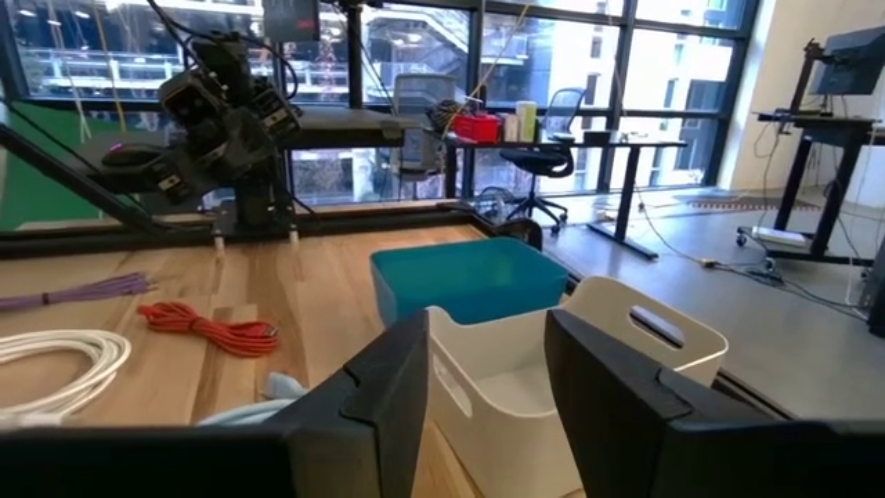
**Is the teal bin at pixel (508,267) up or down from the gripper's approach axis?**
Down.

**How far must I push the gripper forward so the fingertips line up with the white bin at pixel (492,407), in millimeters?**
97 millimeters.

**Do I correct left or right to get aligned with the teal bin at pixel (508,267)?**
Right.

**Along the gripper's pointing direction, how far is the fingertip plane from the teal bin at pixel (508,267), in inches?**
15.9 inches.

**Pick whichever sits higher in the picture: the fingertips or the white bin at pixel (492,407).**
The fingertips.

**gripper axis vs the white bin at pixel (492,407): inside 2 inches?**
No.

